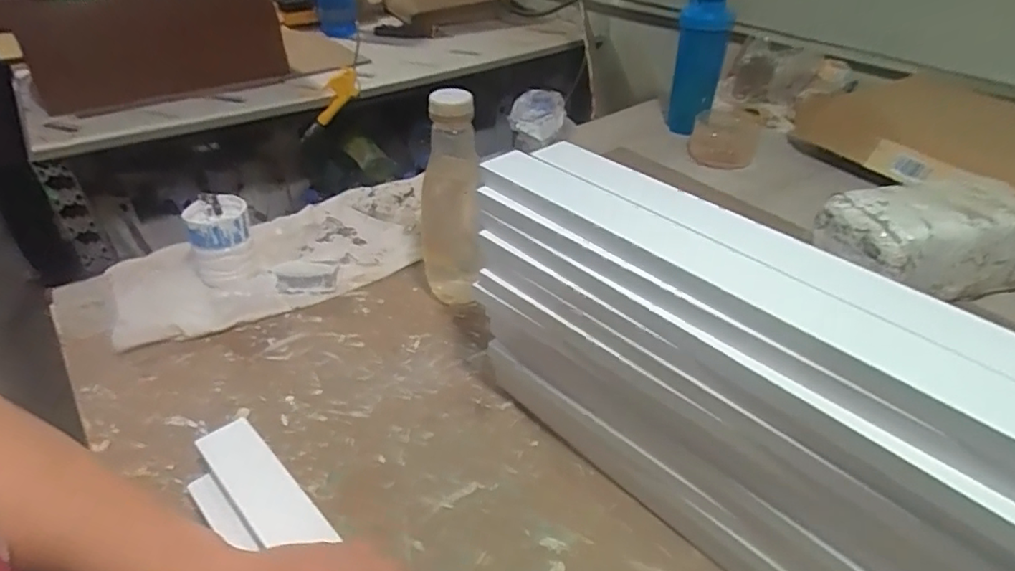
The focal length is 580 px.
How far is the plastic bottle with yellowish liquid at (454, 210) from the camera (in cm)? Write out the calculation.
Edges: (451, 87), (451, 305)
True span ≈ 22.8 cm
Apparent span = 305 - 87 = 218 px
Depth = focal length * true span / apparent span = 580 * 22.8 / 218 = 60.7 cm
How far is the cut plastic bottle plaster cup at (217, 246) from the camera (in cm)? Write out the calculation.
Edges: (217, 194), (217, 287)
True span ≈ 10.8 cm
Apparent span = 287 - 194 = 93 px
Depth = focal length * true span / apparent span = 580 * 10.8 / 93 = 67.4 cm
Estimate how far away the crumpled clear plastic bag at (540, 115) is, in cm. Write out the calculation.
Edges: (507, 116), (566, 116)
True span ≈ 8.7 cm
Apparent span = 566 - 507 = 59 px
Depth = focal length * true span / apparent span = 580 * 8.7 / 59 = 85.5 cm
